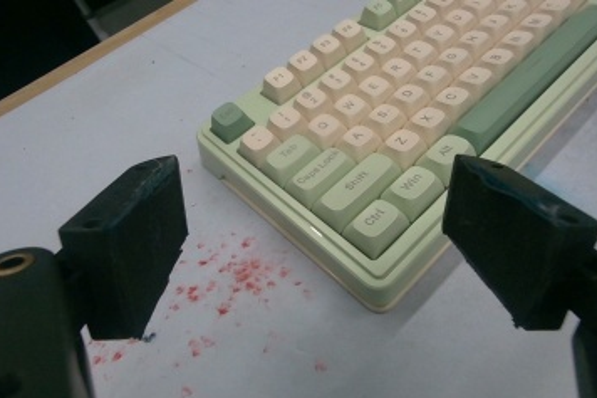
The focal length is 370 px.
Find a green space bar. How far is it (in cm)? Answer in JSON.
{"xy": [488, 120], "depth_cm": 16.7}
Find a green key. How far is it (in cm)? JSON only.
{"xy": [230, 121], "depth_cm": 19.5}
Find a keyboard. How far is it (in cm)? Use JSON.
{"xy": [433, 79], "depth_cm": 18.8}
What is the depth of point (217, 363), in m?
0.155
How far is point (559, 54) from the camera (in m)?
0.181
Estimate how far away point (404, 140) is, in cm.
16.8
